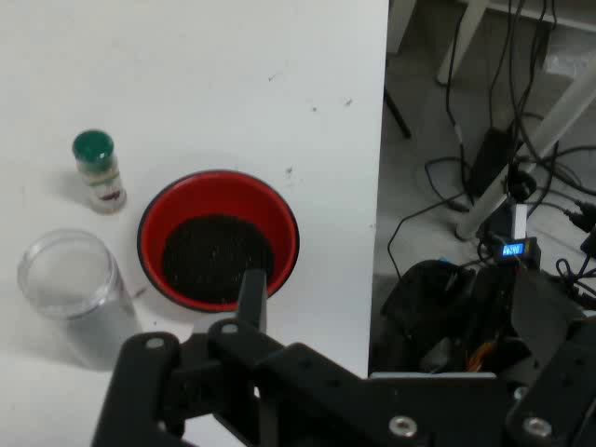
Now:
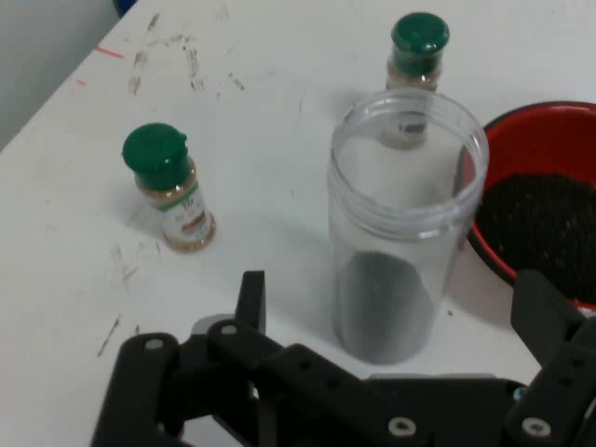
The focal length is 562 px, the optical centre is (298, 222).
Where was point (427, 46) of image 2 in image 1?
[100, 155]
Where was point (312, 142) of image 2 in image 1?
[39, 217]
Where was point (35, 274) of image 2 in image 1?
out of view
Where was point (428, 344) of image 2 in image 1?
hidden
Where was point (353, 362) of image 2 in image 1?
[93, 375]
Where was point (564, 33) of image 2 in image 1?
[216, 100]
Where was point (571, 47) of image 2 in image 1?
[221, 111]
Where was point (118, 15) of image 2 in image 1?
out of view
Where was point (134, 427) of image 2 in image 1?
on the gripper
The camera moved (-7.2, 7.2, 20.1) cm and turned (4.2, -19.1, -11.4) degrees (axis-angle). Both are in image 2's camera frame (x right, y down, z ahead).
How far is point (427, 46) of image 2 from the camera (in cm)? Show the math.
In image 1: (100, 155)
Lens distortion: small
With the camera's turn undone = (100, 155) rotated by (-4.2, 19.1, 11.4) degrees = (306, 182)
Parallax in y = 182 - 46 = 136 px
Pixels from centre = 182 - 222 = -40 px
Depth = (focal length * move down - pixels from centre * move ahead) / parallax = (562 * 7.2 - (-40) * 20.1) / 136 = (4046.4 - (-804)) / 136 = 4850.4 / 136 = 35.7 cm
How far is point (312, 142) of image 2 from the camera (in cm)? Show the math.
In image 1: (39, 217)
Lens distortion: small
With the camera's turn undone = (39, 217) rotated by (-4.2, 19.1, 11.4) degrees = (243, 228)
Parallax in y = 228 - 142 = 86 px
Pixels from centre = 228 - 222 = 6 px
Depth = (focal length * move down - pixels from centre * move ahead) / parallax = (562 * 7.2 - 6 * 20.1) / 86 = (4046.4 - 120.6) / 86 = 3925.8 / 86 = 45.6 cm
